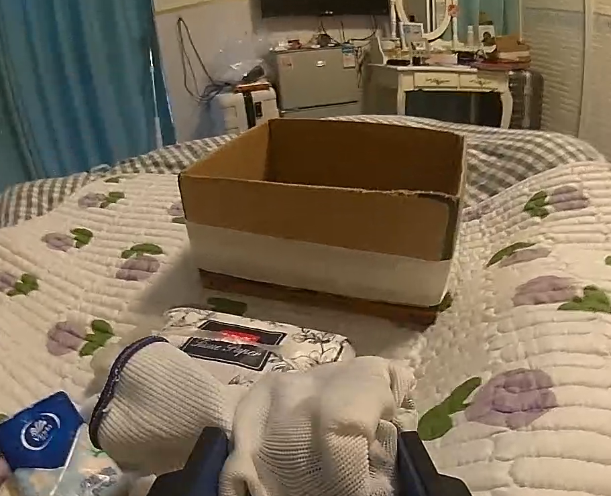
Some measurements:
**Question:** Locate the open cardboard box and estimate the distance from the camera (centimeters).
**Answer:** (331, 216), 29.0 cm

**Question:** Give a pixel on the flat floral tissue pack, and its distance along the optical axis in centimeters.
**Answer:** (257, 344), 21.7 cm

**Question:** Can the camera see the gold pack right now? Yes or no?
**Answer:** no

